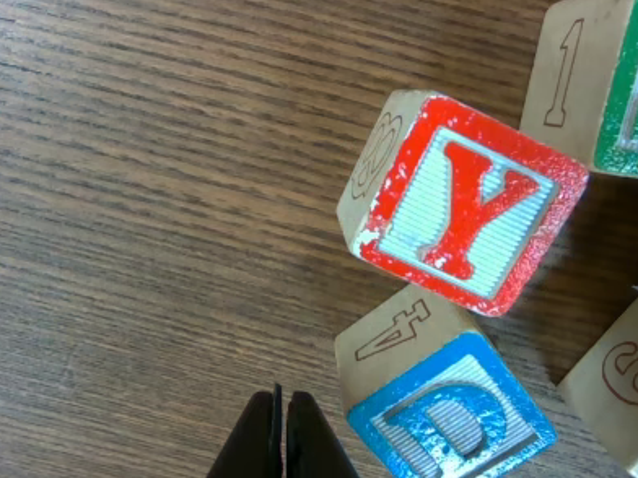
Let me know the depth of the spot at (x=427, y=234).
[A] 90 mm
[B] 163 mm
A
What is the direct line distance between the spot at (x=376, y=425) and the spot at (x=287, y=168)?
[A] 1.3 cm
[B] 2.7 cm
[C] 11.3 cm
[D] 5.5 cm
D
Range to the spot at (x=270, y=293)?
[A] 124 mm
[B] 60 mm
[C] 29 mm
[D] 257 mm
A
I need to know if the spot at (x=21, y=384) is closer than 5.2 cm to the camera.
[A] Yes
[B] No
B
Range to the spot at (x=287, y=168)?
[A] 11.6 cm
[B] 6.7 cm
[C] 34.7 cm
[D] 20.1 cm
A
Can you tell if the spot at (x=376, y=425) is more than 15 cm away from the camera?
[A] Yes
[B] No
B
